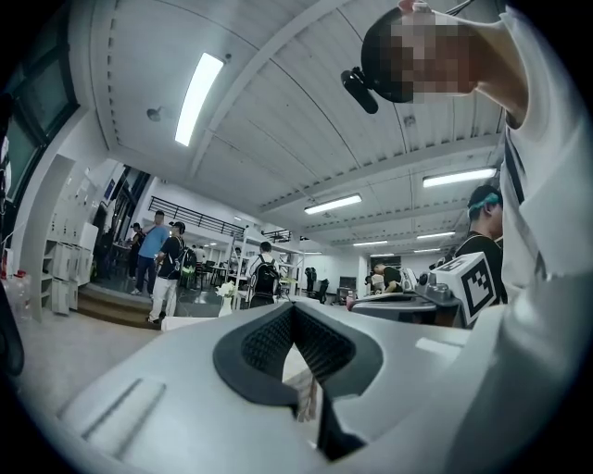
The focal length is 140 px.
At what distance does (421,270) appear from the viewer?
4041 millimetres

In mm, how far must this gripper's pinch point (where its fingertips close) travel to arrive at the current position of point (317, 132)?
2036

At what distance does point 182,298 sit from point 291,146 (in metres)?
3.657

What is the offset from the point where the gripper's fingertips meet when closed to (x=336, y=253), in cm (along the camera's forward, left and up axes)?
(501.8, -164.2, -64.0)

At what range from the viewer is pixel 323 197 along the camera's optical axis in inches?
120.21

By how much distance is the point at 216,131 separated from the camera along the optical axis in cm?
156.0

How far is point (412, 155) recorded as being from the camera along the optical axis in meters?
1.483

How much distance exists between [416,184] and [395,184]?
44.8 centimetres

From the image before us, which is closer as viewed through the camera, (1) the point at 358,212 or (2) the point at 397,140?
(2) the point at 397,140

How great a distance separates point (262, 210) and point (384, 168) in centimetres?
294.3

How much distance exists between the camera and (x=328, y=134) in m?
1.570

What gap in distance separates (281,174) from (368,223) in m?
2.805

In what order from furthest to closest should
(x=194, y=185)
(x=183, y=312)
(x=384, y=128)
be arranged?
(x=194, y=185)
(x=183, y=312)
(x=384, y=128)

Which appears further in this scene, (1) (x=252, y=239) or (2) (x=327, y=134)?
(1) (x=252, y=239)

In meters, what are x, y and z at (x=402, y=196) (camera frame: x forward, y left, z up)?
(2.555, -2.406, 0.846)

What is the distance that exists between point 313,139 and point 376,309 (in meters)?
2.085

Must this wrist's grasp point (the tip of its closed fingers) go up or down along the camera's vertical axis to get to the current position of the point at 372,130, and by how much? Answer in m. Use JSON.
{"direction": "up", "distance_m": 1.379}

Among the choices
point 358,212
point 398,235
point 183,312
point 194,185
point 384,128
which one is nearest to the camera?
point 384,128

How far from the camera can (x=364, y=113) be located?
1186mm

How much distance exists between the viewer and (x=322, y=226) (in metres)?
4.494

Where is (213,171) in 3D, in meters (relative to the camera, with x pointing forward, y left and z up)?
(2.434, 1.599, 1.273)

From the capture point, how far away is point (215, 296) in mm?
3346

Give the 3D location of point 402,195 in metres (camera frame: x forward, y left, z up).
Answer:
(2.525, -2.381, 0.857)

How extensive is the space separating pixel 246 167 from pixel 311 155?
3.926 feet

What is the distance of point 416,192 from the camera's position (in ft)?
7.511

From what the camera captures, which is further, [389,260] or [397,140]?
[389,260]

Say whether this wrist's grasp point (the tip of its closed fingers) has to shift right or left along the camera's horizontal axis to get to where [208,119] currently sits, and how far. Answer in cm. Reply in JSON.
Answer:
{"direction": "left", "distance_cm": 114.1}
